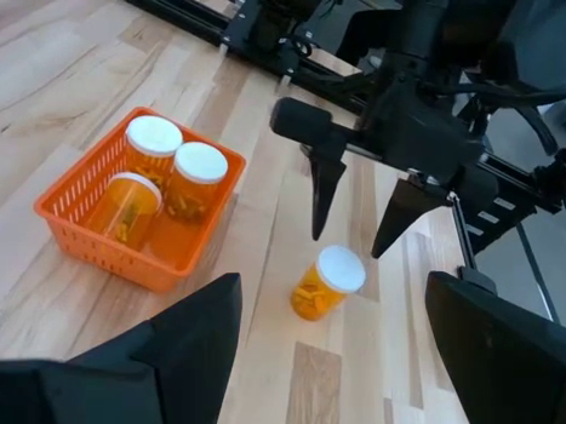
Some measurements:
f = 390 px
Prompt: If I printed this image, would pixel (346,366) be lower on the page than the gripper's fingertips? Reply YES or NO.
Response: YES

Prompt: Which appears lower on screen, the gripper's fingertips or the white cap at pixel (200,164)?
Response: The gripper's fingertips

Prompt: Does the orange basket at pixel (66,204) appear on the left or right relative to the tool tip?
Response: Left

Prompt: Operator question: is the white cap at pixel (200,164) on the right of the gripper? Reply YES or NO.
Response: NO

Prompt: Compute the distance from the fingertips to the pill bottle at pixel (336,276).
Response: 9in

